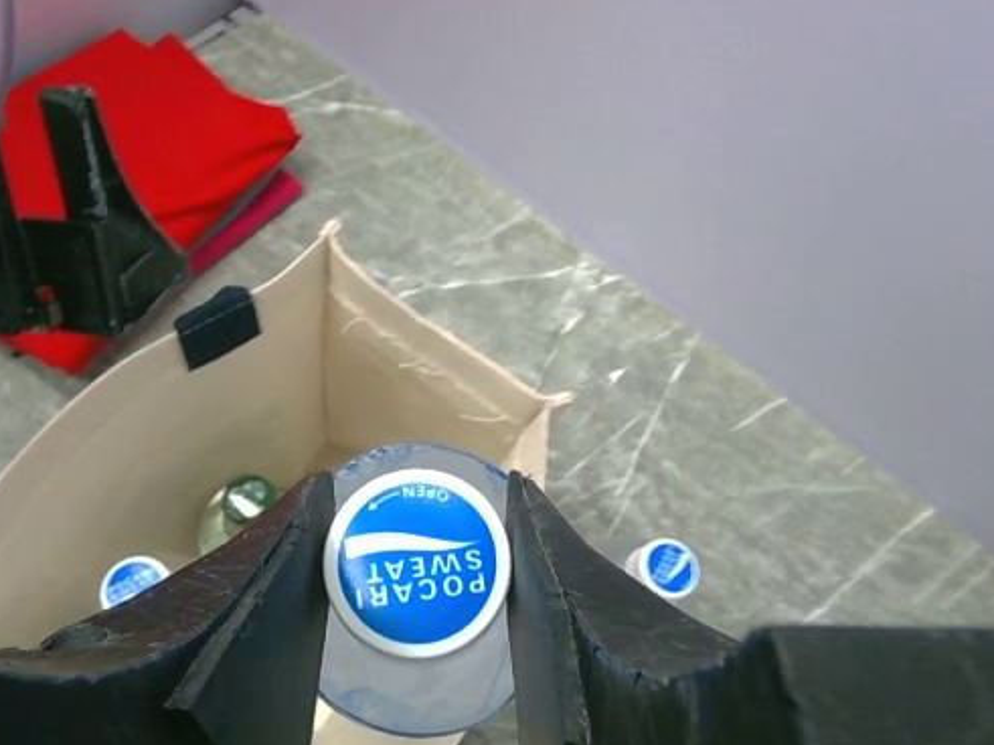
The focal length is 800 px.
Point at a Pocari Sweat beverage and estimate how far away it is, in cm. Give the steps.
Location: (416, 555)
Edge pixels: (416, 446), (416, 735)
Size in the image = 735 − 446 = 289 px
True size ≈ 4.8 cm
Distance = focal length × true size ÷ size in the image = 800 × 4.8 ÷ 289 = 13.3 cm
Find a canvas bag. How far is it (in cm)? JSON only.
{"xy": [343, 373], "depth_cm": 47.4}
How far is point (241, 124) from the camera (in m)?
0.66
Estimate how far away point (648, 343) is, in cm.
69.3
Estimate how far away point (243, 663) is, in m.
0.08
